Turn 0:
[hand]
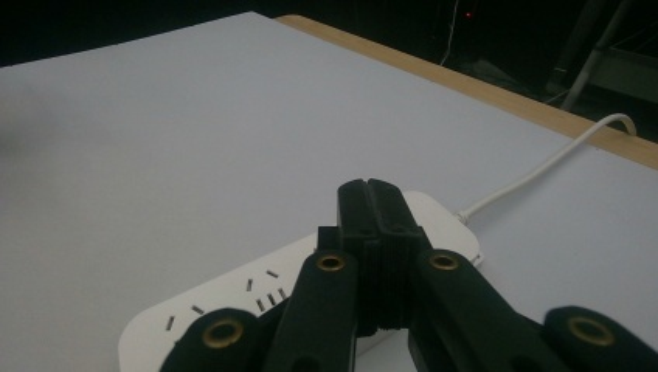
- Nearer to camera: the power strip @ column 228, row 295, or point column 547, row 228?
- The power strip @ column 228, row 295
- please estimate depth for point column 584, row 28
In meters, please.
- 1.182 metres
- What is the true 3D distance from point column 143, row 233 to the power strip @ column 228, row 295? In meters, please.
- 0.110 metres
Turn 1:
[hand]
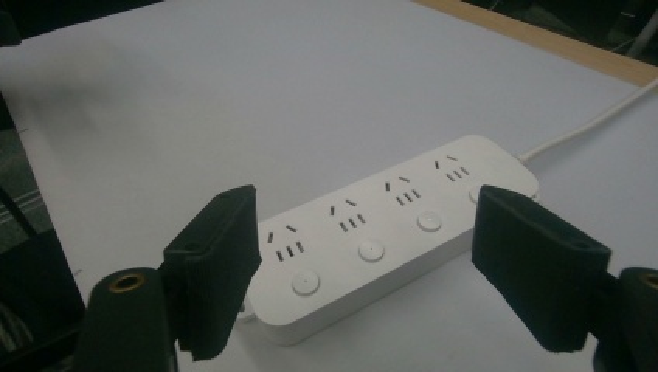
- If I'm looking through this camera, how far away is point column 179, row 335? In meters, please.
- 0.070 metres
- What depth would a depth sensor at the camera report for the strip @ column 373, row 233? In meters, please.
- 0.203 metres
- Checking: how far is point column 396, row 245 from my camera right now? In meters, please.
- 0.197 metres
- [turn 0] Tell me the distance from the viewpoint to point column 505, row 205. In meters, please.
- 0.280 metres
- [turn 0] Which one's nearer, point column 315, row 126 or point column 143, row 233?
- Point column 143, row 233
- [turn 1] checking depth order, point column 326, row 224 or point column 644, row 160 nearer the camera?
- Point column 326, row 224
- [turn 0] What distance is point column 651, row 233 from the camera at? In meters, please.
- 0.263 metres
